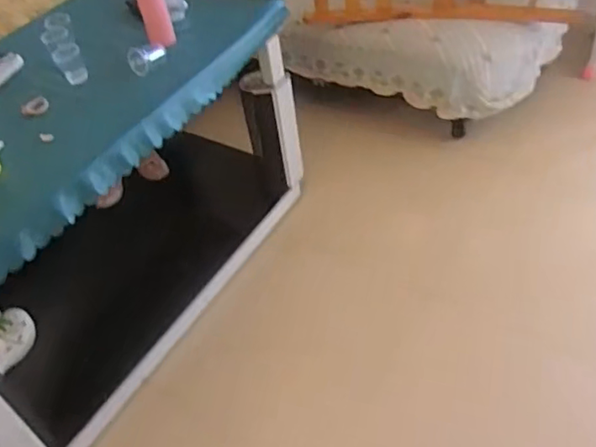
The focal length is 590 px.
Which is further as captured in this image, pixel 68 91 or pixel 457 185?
pixel 457 185

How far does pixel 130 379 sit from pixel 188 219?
0.673 meters

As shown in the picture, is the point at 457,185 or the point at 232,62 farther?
the point at 457,185

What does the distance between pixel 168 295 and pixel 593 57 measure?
1.869 meters

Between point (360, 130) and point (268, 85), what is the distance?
1.632 feet

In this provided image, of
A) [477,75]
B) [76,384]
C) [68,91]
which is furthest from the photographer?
[76,384]

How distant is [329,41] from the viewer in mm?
2100

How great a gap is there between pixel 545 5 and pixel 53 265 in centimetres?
190.0

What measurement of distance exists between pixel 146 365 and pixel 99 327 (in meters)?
0.554

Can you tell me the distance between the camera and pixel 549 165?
2069mm

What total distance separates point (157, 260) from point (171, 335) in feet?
1.763

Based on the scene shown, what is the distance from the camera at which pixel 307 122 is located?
2.080 metres

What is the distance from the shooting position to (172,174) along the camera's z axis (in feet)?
6.964

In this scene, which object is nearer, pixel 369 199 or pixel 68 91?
pixel 68 91

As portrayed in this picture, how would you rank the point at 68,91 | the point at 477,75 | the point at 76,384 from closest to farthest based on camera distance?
the point at 68,91 < the point at 477,75 < the point at 76,384

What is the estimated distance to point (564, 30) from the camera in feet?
6.752

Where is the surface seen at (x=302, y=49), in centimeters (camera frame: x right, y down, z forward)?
(1.6, -64.9, 213.5)

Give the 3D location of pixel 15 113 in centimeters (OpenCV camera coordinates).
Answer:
(-67.8, -26.5, 136.2)

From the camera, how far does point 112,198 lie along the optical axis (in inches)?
82.07

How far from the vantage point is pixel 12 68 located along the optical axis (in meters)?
1.522

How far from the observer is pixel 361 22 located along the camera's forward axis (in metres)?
2.016

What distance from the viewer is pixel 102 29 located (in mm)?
1648

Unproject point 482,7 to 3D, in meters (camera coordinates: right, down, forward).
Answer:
(0.612, -0.719, 1.904)
